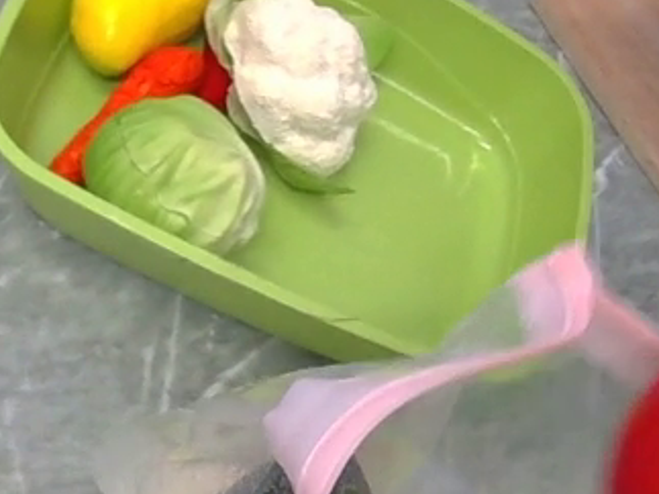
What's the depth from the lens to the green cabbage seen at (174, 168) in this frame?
44.9 cm
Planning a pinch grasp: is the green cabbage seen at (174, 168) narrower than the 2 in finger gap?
nope
